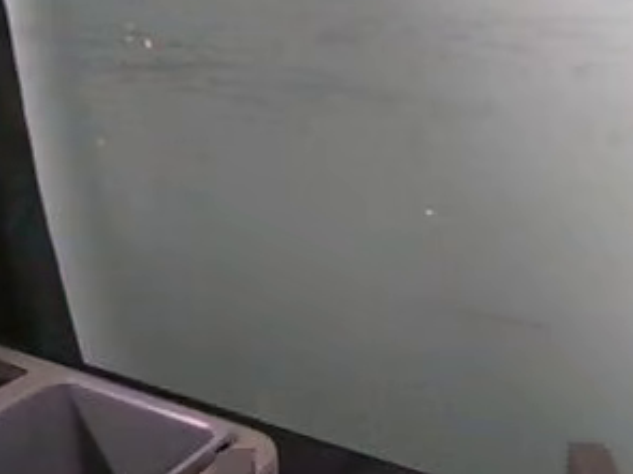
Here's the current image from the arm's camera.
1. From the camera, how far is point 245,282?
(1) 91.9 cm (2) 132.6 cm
1
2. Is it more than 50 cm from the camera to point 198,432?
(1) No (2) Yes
1
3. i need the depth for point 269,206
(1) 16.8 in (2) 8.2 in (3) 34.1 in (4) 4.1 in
3
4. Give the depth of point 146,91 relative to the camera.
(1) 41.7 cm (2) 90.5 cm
2
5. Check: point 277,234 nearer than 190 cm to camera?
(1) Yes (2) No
1
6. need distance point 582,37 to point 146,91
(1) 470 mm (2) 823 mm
1
